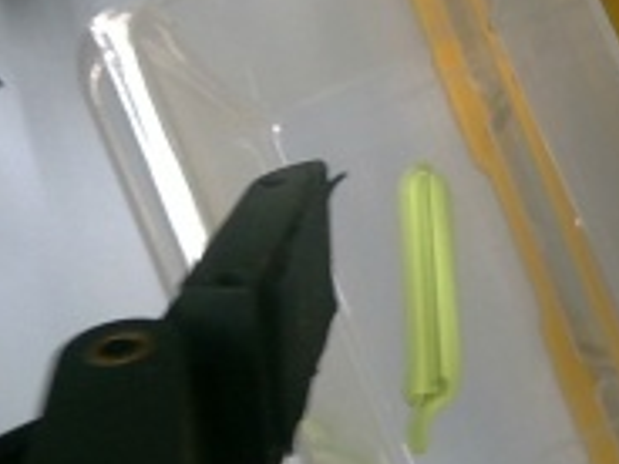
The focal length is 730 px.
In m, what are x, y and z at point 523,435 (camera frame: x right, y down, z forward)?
(0.115, 0.110, 0.382)

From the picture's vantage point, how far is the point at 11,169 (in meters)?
0.43

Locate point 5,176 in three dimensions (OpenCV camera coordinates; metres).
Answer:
(-0.161, -0.031, 0.428)

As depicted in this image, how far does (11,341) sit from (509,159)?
0.921ft

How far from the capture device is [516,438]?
0.38 m

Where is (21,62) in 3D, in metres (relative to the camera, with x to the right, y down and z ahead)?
(-0.155, -0.094, 0.429)

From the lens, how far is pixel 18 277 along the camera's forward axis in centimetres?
42.4

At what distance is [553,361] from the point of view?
38.1 cm

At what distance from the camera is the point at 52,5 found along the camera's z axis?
16.87 inches

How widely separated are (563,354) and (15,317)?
0.29m

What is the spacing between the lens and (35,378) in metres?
0.42

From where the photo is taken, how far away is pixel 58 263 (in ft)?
1.38

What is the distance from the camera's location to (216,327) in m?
0.08

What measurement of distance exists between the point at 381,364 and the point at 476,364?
2.00 inches

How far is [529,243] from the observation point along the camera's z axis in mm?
375
